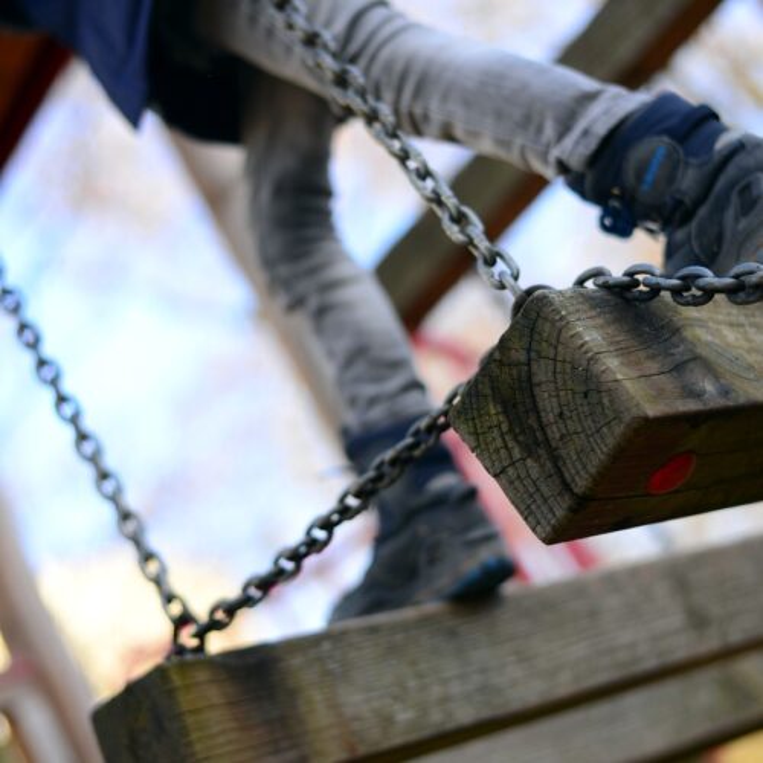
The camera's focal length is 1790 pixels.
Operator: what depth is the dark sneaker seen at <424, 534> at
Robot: 5.4 feet.
